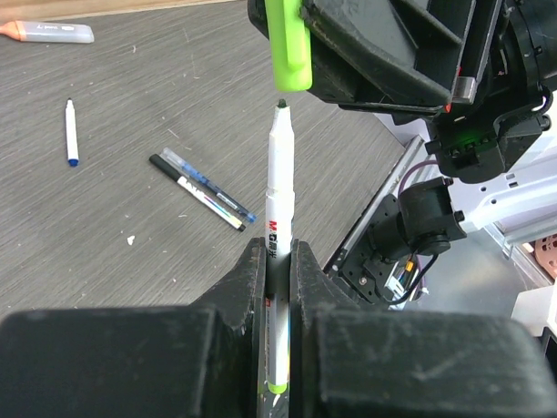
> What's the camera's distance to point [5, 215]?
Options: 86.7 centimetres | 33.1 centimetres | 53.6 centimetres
33.1 centimetres
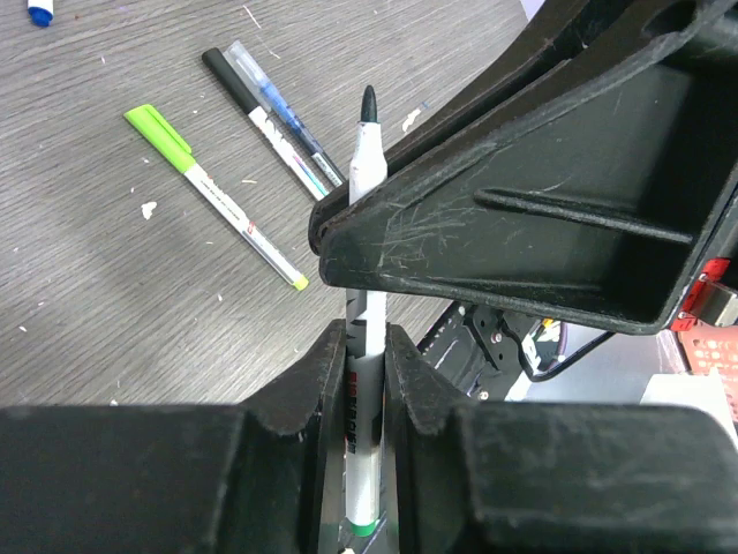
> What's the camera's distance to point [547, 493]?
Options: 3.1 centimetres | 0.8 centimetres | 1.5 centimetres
3.1 centimetres
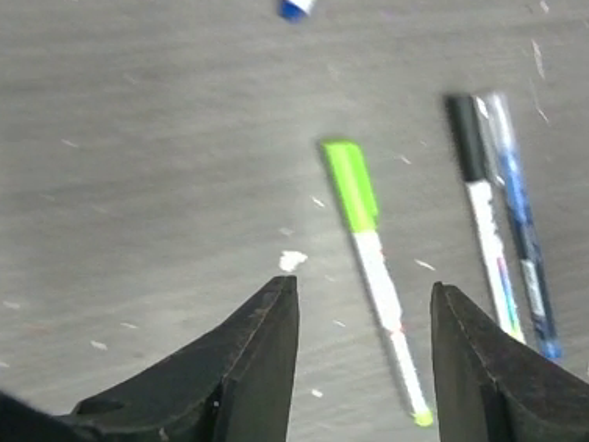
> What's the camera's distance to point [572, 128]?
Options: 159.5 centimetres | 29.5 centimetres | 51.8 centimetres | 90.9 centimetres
29.5 centimetres
